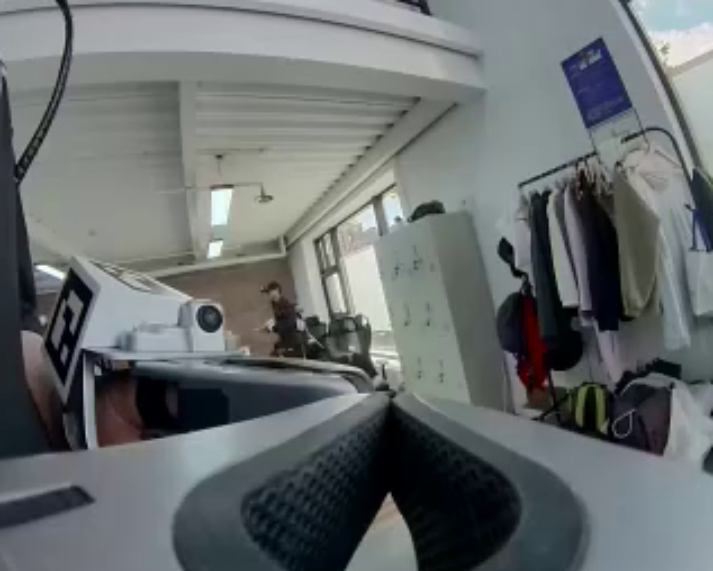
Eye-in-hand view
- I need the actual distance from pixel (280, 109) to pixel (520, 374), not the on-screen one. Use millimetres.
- 2547 mm.
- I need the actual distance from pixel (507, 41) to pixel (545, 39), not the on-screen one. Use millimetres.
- 320 mm.
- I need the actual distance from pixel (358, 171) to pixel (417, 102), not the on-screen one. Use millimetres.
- 1337 mm.
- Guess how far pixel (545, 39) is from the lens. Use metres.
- 1.560 m.
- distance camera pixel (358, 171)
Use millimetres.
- 3855 mm.
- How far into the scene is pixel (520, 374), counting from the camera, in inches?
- 76.6 in.
